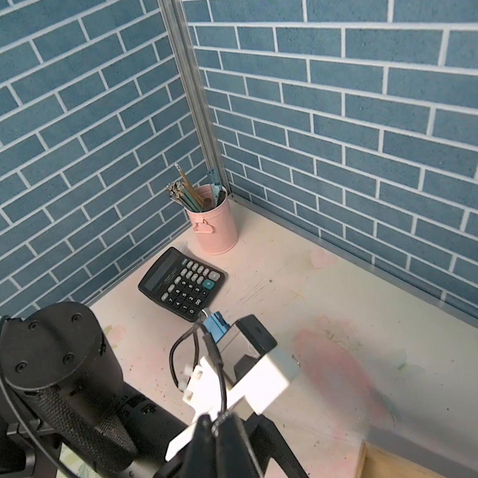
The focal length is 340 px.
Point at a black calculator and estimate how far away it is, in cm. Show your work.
Position in the image: (181, 282)
Edges: (151, 266), (211, 299)
Apparent span = √((211 - 151)² + (299 - 266)²) = 68 px
Real span ≈ 14.8 cm
Distance = focal length × real span / apparent span = 340 × 14.8 / 68 = 74.0 cm
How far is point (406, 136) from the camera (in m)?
0.46
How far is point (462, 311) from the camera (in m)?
0.55
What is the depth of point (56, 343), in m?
0.21
